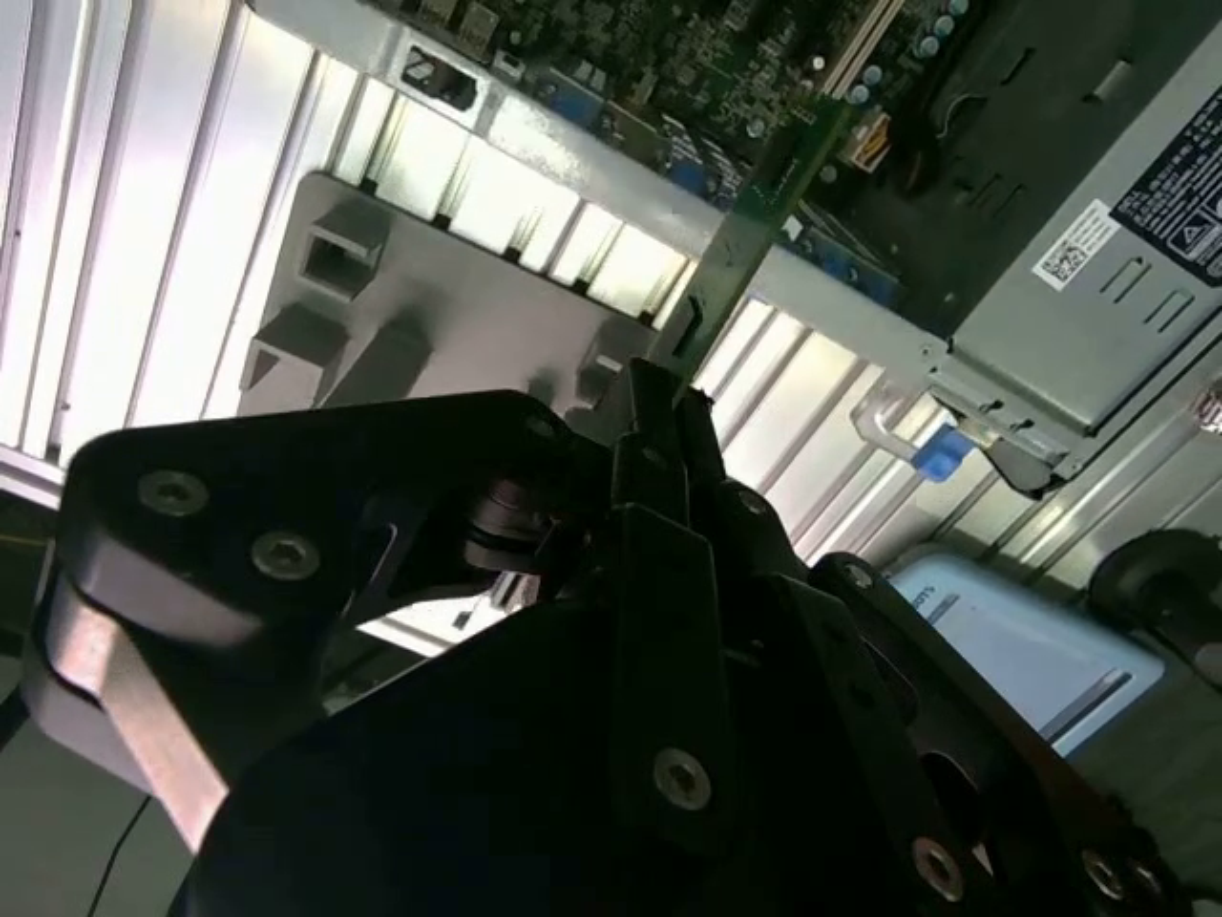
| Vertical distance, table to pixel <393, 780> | 35.6 centimetres |
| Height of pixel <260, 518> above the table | 33.4 centimetres |
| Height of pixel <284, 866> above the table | 36.5 centimetres |
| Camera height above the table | 39.4 centimetres |
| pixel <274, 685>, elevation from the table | 34.6 centimetres |
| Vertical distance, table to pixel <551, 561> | 30.7 centimetres |
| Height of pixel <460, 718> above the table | 34.9 centimetres |
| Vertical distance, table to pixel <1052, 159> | 14.1 centimetres |
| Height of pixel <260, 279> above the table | 0.0 centimetres |
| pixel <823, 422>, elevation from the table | 0.0 centimetres |
